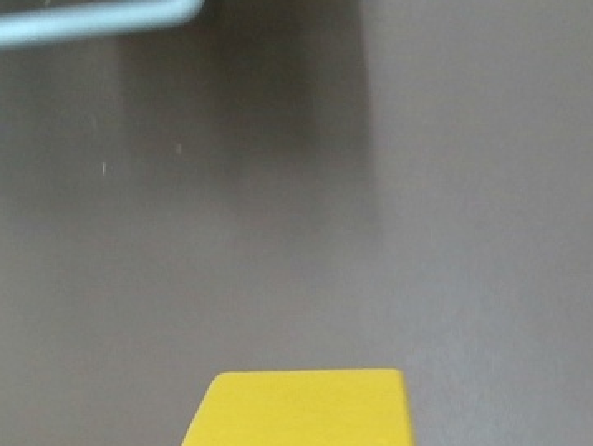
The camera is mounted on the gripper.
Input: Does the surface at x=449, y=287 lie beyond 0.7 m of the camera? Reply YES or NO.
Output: NO.
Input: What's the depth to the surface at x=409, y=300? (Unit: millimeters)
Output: 433 mm.
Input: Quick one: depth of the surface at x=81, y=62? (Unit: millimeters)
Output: 457 mm.
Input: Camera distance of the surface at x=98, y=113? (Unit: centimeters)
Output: 45.7 cm.
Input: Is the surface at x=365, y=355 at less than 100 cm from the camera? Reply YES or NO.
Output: YES.
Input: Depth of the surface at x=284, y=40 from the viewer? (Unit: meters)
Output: 0.438 m.
